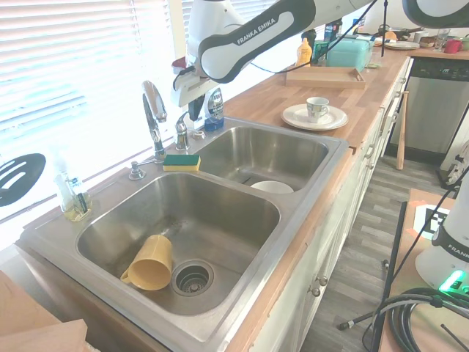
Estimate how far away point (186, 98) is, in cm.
75.4
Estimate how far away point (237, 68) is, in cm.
59.1
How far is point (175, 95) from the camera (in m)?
0.731
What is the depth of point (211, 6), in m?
0.615
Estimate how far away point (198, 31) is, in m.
0.652
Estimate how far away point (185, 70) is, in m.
0.708
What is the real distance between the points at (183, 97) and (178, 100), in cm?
1.6
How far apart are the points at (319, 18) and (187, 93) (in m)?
0.362
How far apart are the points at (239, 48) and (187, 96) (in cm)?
23.4
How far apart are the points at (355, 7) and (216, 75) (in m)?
0.285
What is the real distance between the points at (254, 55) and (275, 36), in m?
0.054
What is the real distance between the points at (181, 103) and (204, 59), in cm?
17.7
